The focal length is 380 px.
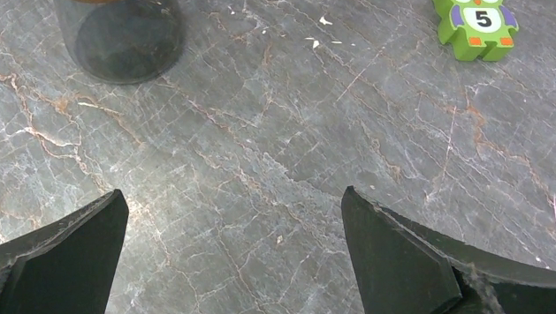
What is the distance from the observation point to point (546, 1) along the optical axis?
14.12 inches

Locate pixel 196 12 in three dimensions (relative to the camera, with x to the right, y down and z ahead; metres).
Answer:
(-0.066, -0.118, 0.304)

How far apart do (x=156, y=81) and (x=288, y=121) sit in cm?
10.3

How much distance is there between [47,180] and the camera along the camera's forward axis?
0.780ft

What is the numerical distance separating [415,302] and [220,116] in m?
0.205

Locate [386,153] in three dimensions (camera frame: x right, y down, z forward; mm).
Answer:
(76, -3, 280)

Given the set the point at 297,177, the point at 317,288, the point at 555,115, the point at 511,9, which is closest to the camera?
the point at 317,288

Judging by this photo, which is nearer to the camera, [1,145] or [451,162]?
[1,145]

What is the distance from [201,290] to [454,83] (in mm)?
244

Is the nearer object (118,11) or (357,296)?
(118,11)

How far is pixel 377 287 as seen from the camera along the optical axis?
11.6cm

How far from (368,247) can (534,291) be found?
68 mm

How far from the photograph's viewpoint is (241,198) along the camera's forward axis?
0.253 metres

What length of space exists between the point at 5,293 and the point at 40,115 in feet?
0.747

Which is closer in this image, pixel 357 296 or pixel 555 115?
pixel 357 296

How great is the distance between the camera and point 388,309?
0.108 metres

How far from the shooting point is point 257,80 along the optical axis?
28.8 centimetres

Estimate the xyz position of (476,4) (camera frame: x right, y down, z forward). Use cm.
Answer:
(15.7, -12.2, 32.1)

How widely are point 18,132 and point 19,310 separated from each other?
0.224 meters

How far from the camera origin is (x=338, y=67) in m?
0.303

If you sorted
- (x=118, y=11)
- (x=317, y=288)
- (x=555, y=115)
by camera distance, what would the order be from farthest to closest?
(x=555, y=115) > (x=317, y=288) > (x=118, y=11)

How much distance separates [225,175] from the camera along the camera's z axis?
25.7 centimetres

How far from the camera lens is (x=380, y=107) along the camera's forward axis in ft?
0.965
